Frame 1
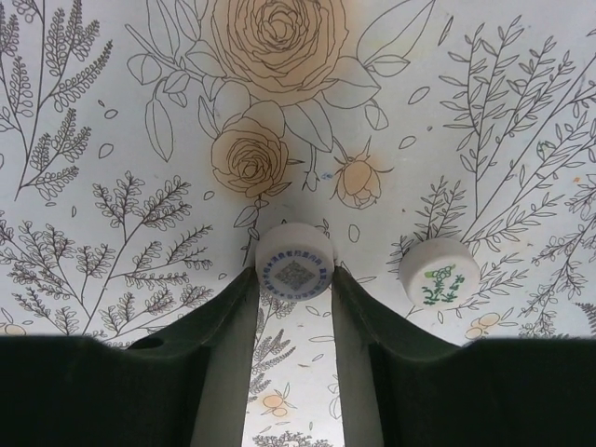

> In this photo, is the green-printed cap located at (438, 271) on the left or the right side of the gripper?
right
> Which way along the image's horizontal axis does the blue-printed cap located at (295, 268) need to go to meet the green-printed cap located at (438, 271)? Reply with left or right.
right
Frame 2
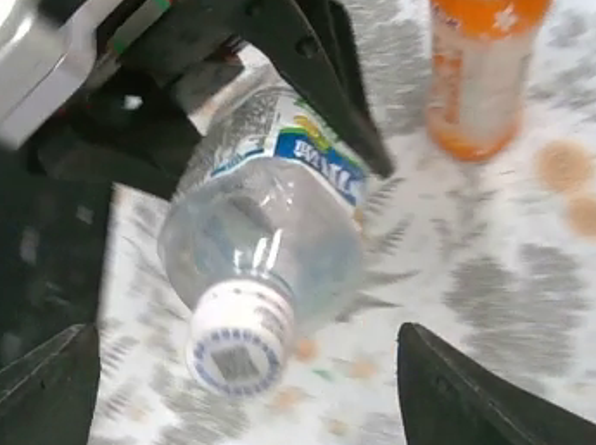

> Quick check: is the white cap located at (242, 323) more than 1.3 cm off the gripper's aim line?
Yep
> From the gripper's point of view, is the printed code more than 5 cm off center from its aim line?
Nope
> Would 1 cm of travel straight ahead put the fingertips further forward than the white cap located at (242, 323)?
Nope
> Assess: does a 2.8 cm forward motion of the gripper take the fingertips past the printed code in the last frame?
Yep
